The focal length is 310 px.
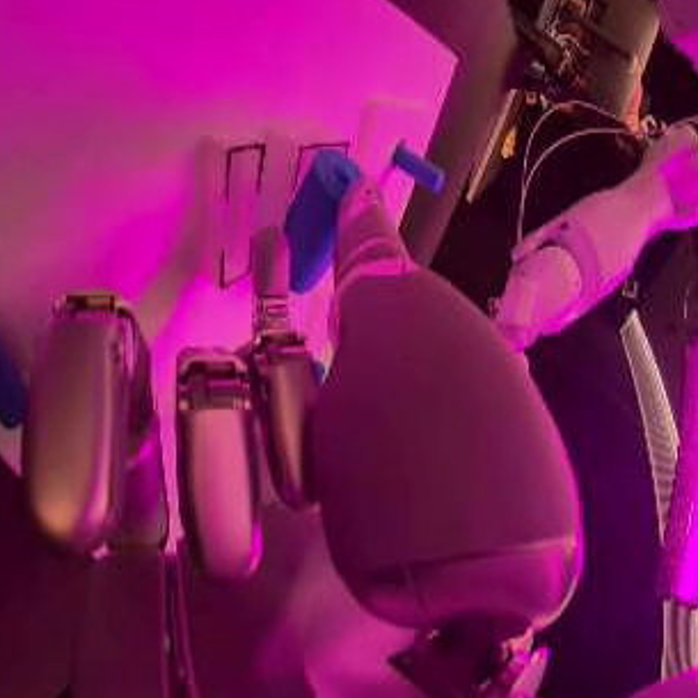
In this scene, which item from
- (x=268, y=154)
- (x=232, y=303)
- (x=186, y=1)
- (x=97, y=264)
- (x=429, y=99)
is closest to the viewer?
(x=186, y=1)

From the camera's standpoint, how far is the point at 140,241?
9.2cm

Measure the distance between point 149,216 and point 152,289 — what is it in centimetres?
2.6

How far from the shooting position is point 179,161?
0.089m

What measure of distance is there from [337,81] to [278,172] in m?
0.057

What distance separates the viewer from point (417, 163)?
0.705ft

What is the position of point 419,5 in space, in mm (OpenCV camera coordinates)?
(51, -185, 154)

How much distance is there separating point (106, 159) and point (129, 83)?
0.019m

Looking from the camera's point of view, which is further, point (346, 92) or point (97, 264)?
point (346, 92)

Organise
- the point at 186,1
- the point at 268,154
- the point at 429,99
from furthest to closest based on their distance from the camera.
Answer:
1. the point at 429,99
2. the point at 268,154
3. the point at 186,1

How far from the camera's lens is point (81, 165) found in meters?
0.061

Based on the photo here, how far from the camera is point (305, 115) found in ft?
0.423

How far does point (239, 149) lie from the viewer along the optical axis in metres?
0.099

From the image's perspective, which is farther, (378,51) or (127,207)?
(378,51)

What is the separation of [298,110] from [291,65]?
20 mm

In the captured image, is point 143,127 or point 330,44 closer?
point 143,127

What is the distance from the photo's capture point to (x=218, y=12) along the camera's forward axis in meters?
0.069

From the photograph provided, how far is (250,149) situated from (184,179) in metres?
0.027

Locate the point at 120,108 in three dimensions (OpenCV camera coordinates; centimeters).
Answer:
(-6.6, -5.4, 6.2)

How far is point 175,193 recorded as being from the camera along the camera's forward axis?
0.311 ft

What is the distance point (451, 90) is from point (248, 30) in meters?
0.284

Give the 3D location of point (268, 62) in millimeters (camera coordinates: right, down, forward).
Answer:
(-31, -89, 96)

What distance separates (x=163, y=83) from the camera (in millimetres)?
69
